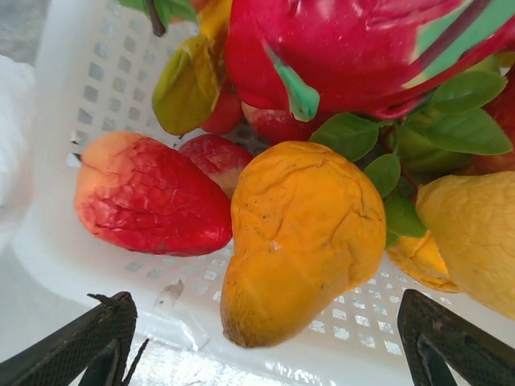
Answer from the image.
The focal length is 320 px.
Moving the center of a region of interest from the wrinkled red strawberry at pixel x=154, y=197 over to the glossy red dragon fruit at pixel x=345, y=48, is the horizontal move to the right or left?
[a] right
[b] left
[a]
If the arm must approach the glossy red dragon fruit at pixel x=345, y=48 from the side without crossing over the wrinkled red strawberry at pixel x=154, y=197 in the image, should it come from the right or left?
[a] left
[b] right
[b]
Moving leftward in the image from the lumpy yellow fruit at pixel x=475, y=241, is the gripper heading away from or toward the matte orange pear-shaped fruit at pixel x=306, y=241?
[a] away from
[b] toward
[b]
Which border of the image, left or right, is farther from the lumpy yellow fruit at pixel x=475, y=241?
[a] right
[b] left
[b]
